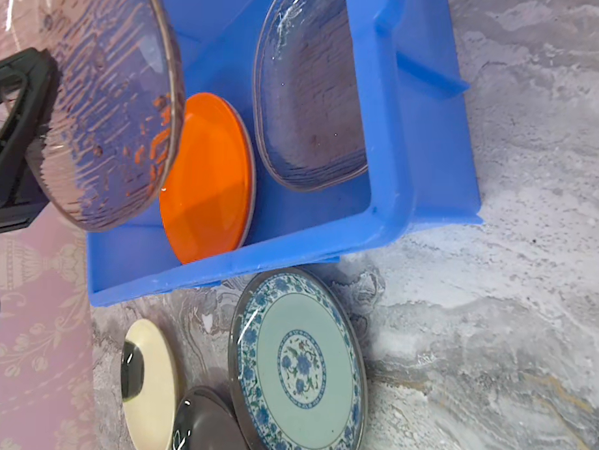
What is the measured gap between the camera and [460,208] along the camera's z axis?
216mm

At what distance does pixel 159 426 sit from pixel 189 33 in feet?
1.308

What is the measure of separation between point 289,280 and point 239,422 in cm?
12.4

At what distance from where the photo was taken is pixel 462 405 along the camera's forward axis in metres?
0.240

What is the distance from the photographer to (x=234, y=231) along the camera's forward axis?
0.364m

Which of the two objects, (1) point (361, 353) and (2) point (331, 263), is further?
(2) point (331, 263)

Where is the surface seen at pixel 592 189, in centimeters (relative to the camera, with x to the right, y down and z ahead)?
(13.0, -1.4, 19.9)

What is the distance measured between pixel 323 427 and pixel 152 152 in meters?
0.222

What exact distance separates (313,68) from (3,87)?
194mm

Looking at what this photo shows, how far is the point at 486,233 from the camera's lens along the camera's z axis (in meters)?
0.234

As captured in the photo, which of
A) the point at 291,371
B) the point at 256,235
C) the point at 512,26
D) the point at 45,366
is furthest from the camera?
the point at 45,366

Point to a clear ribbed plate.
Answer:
(81, 21)

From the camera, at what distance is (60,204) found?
231mm

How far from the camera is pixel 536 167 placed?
0.217 m

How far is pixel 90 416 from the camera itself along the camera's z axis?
0.751 meters

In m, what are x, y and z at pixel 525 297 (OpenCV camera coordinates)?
(0.111, 0.033, 0.218)

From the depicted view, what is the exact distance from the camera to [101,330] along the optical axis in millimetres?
670

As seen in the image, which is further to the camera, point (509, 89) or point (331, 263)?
point (331, 263)
